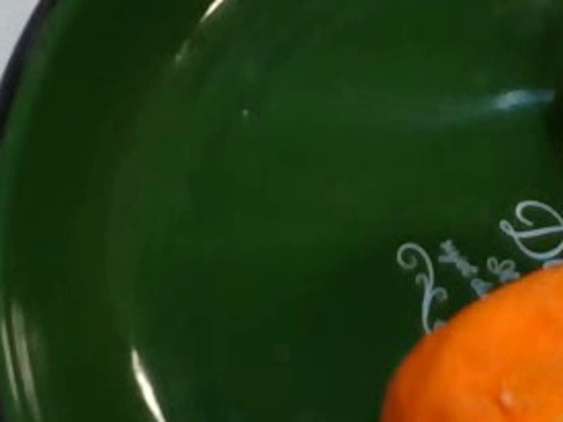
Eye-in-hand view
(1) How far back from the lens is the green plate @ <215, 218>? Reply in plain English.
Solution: In this image, the depth of the green plate @ <215, 218> is roughly 10.2 in.
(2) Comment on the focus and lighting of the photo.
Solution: The image is rather soft and blurry, with bright reflections of light on the glossy surface.
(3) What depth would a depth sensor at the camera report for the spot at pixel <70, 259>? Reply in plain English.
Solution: The range from the camera to the spot at pixel <70, 259> is 9.6 in.
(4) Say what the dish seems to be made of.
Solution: It seems to be made of a smooth, glossy material, perhaps glazed ceramic or enamel.
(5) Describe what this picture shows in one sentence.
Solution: A close-up of a shiny dark green plate with pale curly decoration, partly covered by a rounded orange object in the lower right corner.
